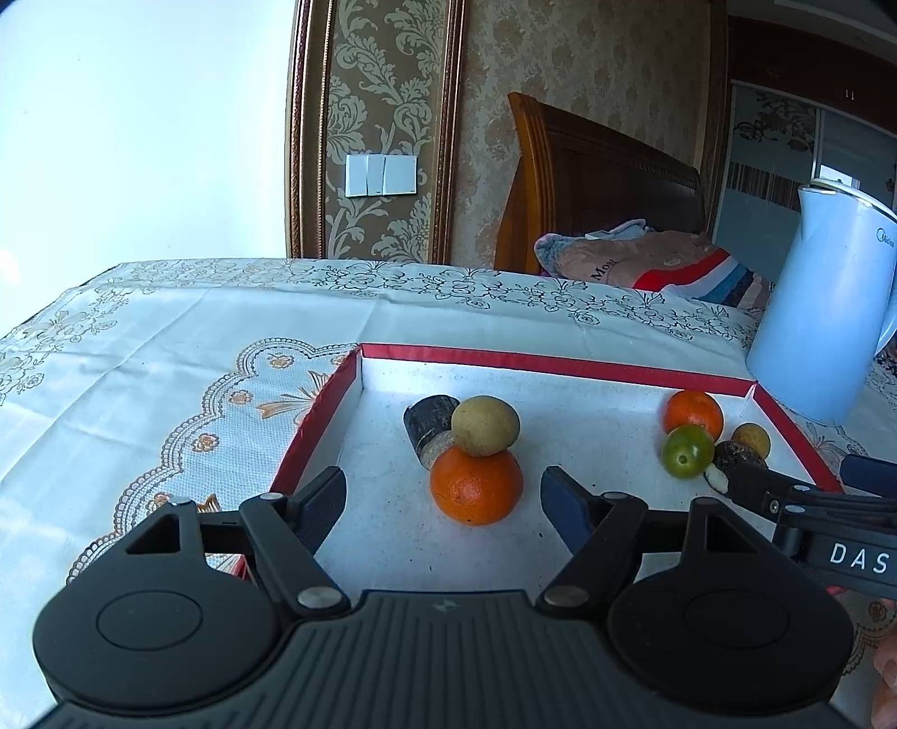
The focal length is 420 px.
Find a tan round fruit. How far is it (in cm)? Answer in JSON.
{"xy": [484, 421], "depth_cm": 17.9}
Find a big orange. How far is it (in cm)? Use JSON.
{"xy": [477, 492], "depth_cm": 17.9}
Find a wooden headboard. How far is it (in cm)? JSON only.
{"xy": [583, 175], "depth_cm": 118.8}
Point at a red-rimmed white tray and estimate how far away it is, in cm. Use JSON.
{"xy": [590, 419], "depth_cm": 27.4}
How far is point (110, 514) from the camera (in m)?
0.164
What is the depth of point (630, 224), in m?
1.414
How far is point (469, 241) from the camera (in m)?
1.145
